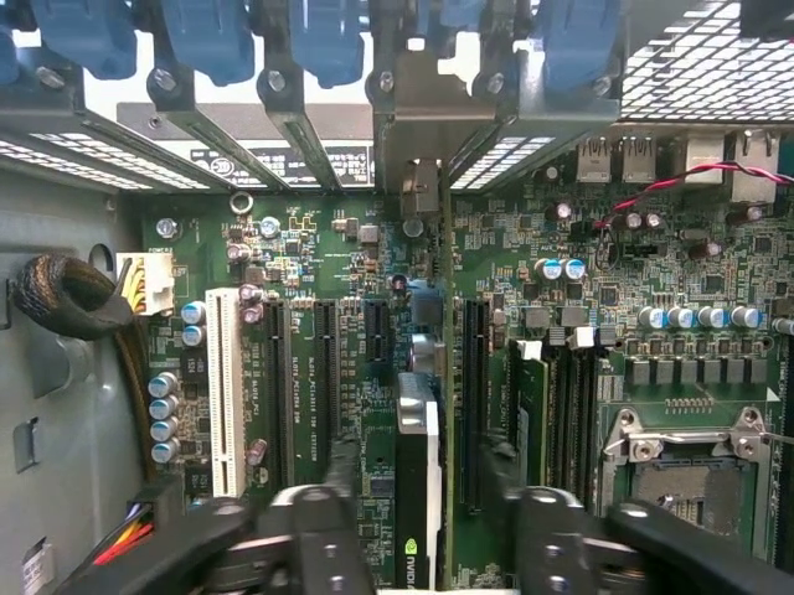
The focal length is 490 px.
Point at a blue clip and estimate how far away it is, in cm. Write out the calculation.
Pixel: (329, 39)
Edge pixels: (290, 44), (362, 44)
Apparent span = 362 - 290 = 72 px
Real span ~ 1.2 cm
Depth = focal length * real span / apparent span = 490 * 1.2 / 72 = 8.2 cm
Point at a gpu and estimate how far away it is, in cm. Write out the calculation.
Pixel: (419, 476)
Edge pixels: (395, 480), (442, 480)
Apparent span = 442 - 395 = 47 px
Real span ~ 1.3 cm
Depth = focal length * real span / apparent span = 490 * 1.3 / 47 = 13.6 cm
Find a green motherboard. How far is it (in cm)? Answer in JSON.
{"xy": [371, 247], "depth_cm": 20.1}
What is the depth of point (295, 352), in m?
0.20
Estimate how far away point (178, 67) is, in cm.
8.7
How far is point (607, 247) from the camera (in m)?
0.20
